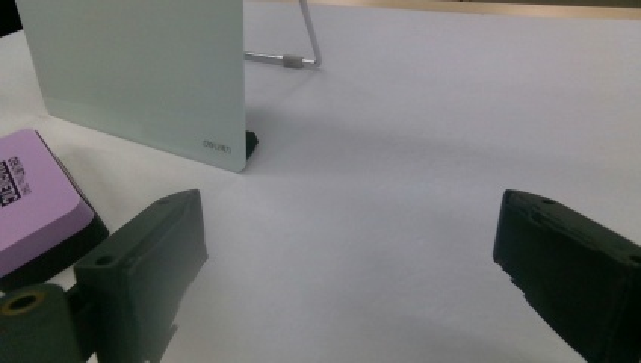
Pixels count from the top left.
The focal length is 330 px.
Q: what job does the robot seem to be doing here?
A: it's not clear, but it may be about to wipe or handle the little board.
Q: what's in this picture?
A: a robot gripper's two dark jaws are open over a white surface, with a small pale glass-like board standing up and a purple and black block off to the left.
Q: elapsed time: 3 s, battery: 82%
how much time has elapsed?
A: 3 seconds have elapsed.
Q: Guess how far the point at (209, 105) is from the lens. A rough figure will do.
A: about 0.19m
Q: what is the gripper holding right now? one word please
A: nothing
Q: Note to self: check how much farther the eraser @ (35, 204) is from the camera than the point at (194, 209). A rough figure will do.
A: about 0.07m
